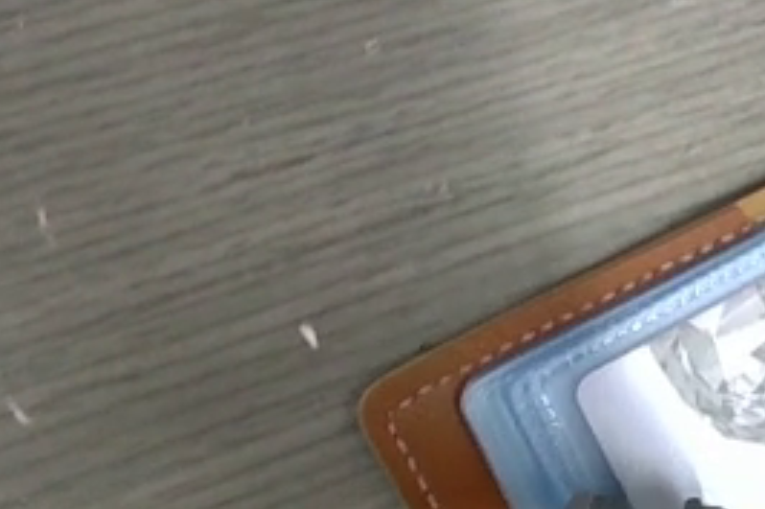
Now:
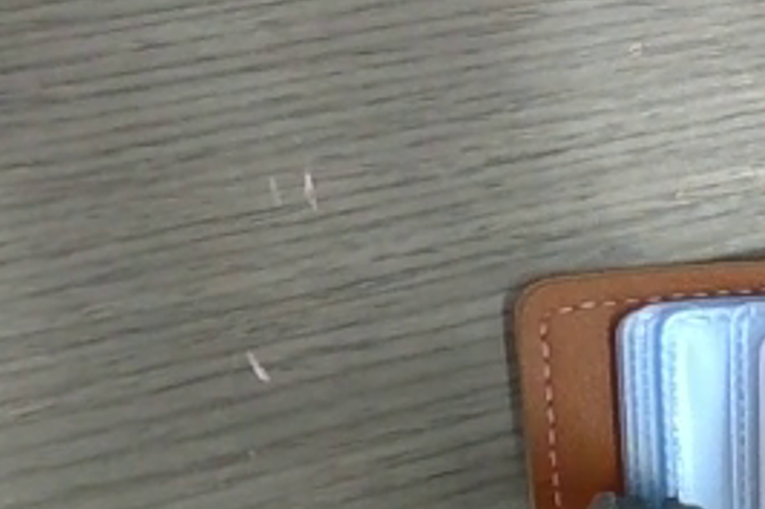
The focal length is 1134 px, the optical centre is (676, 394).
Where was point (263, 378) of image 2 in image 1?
[24, 421]
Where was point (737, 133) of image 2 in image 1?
[495, 120]
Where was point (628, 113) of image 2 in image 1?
[374, 112]
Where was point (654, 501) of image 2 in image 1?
moved
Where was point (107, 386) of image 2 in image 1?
out of view
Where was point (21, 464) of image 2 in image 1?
out of view
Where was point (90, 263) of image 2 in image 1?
out of view
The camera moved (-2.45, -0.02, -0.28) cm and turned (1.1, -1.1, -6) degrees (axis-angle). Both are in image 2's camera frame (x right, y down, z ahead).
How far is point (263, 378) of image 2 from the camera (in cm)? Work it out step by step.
Match in image 1: (24, 421)
Lens distortion: small
Corrected for the turn = (24, 421) rotated by (-1.1, 1.1, 6) degrees = (52, 376)
Shift in x = 52 - 263 = -211 px
Pixels from centre = 52 - 676 = -624 px
Depth = (focal length * move right - pixels from centre * move ahead) / shift = (1134 * (-2.45) - (-624) * (-0.28)) / (-211) = (-2778.3 - 174.72) / (-211) = -2953.02 / (-211) = 14.0 cm
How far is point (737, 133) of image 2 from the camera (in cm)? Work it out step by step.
Match in image 1: (495, 120)
Lens distortion: small
Corrected for the turn = (495, 120) rotated by (-1.1, 1.1, 6) degrees = (546, 127)
Shift in x = 546 - 737 = -191 px
Pixels from centre = 546 - 676 = -130 px
Depth = (focal length * move right - pixels from centre * move ahead) / shift = (1134 * (-2.45) - (-130) * (-0.28)) / (-191) = (-2778.3 - 36.4) / (-191) = -2814.7 / (-191) = 14.7 cm
